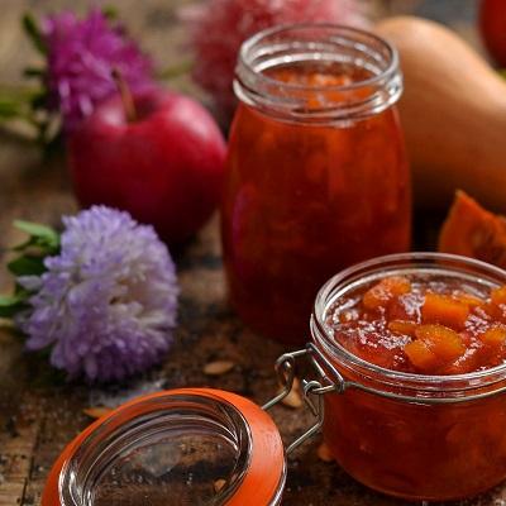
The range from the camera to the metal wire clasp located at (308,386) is 23.6 inches.
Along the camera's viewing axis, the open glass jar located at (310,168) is 25.8 inches out.
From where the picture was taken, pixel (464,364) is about 23.4 inches away.
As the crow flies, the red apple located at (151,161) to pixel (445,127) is 5.5 inches.
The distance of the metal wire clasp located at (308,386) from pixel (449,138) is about 7.9 inches.
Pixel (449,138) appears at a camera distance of 30.0 inches.
